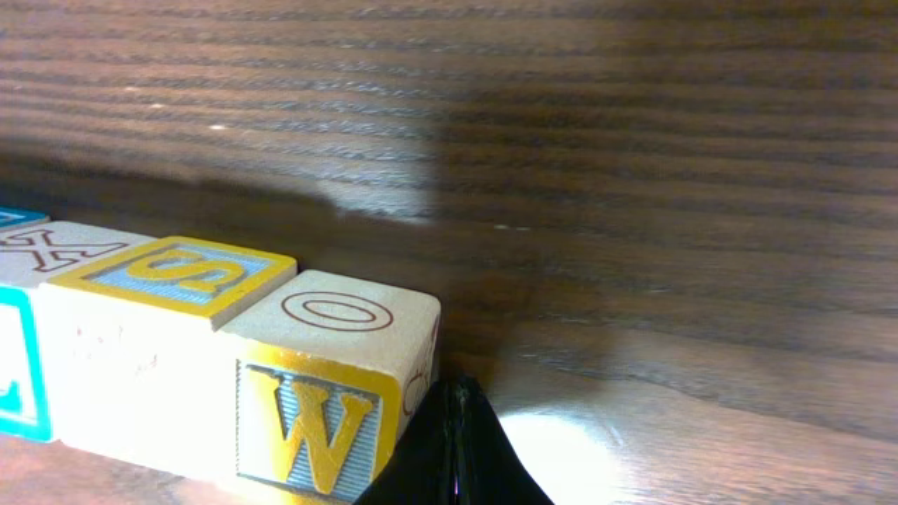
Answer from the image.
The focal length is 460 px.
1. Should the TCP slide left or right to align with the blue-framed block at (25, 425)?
Looks like left.
